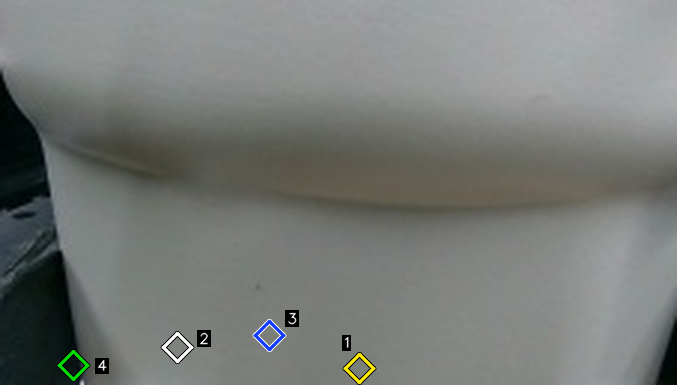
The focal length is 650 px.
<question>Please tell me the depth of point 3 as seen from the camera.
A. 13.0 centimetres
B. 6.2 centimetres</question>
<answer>B</answer>
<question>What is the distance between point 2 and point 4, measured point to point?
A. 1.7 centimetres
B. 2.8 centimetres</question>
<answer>B</answer>
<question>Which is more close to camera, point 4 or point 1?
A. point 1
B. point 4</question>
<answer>A</answer>
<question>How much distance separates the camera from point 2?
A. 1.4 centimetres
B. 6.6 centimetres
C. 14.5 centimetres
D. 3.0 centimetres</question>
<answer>B</answer>
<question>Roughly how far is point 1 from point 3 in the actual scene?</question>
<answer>0.9 centimetres.</answer>
